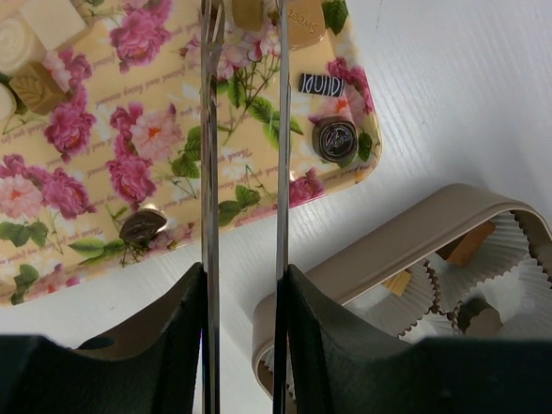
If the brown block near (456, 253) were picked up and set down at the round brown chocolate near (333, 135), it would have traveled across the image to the left.
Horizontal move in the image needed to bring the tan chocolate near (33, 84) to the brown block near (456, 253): right.
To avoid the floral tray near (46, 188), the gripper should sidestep right.
